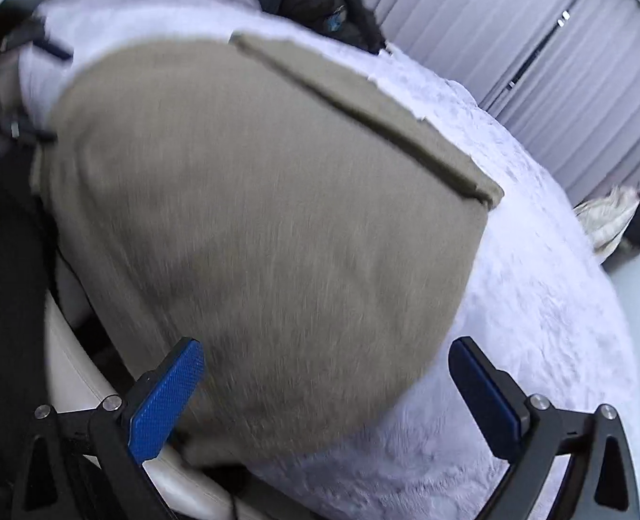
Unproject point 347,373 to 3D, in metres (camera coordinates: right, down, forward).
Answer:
(0.011, 0.047, 0.116)

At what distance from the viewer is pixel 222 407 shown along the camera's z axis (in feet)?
0.355

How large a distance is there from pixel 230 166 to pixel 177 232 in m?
0.049

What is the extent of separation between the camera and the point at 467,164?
0.351 m

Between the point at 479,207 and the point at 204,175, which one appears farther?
the point at 479,207

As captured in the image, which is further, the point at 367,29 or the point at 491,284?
the point at 367,29

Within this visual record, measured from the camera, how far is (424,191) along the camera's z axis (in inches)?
8.54

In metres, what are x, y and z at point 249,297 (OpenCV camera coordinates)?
(-0.029, 0.016, 0.118)

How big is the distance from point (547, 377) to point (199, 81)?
352mm

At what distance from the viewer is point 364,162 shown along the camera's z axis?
20.5 cm

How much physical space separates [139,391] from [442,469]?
13.2 cm

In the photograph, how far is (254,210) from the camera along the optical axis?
0.451 feet

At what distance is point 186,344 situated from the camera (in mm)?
92

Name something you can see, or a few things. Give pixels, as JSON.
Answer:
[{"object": "straight band", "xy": [366, 113]}]

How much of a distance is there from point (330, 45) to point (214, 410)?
0.764 meters

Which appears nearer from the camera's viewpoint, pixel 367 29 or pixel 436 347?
pixel 436 347

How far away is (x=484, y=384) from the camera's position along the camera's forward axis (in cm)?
7.5

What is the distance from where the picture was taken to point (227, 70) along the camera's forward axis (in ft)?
0.731
